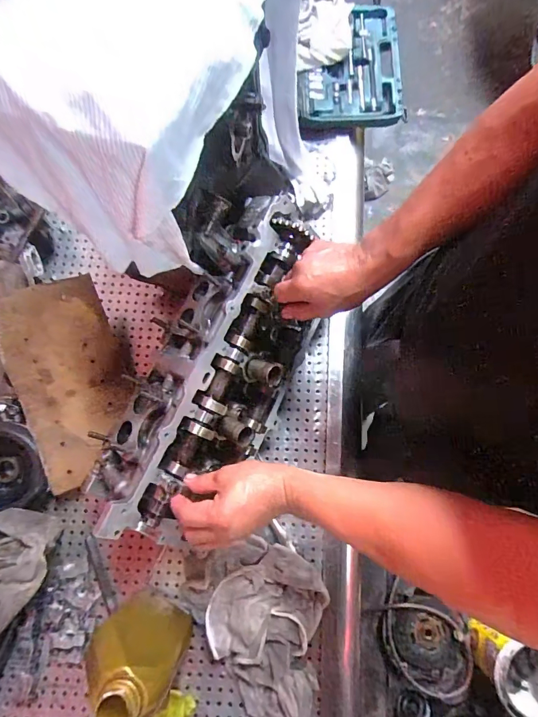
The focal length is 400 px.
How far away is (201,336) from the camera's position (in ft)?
1.688

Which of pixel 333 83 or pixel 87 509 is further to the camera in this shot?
pixel 333 83

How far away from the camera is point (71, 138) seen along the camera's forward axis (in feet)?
1.078

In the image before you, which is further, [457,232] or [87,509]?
[87,509]

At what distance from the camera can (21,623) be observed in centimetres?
57.5

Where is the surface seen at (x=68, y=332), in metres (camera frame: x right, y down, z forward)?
(-0.315, -0.041, 0.625)

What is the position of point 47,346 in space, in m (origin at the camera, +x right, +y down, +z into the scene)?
(-0.341, -0.018, 0.613)

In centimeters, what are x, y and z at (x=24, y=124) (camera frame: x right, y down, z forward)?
(-20.4, -19.5, 33.1)

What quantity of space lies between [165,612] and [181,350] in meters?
0.402

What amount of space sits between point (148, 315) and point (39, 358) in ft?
0.618

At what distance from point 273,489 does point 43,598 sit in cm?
43.9

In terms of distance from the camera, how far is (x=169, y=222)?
426 millimetres

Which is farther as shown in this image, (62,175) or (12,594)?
(12,594)

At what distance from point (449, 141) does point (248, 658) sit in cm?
164.8

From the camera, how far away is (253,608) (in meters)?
0.547

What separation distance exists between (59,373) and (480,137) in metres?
0.617

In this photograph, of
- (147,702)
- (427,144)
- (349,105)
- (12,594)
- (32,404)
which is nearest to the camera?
(147,702)

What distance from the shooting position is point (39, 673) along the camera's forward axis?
0.569m

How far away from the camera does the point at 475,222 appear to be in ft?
1.204

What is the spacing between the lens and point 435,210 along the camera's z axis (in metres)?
0.377

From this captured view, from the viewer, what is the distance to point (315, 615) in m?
0.563

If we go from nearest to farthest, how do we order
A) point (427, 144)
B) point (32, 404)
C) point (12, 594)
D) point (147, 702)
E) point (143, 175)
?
point (143, 175), point (147, 702), point (12, 594), point (32, 404), point (427, 144)

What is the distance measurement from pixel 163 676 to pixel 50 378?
428 mm
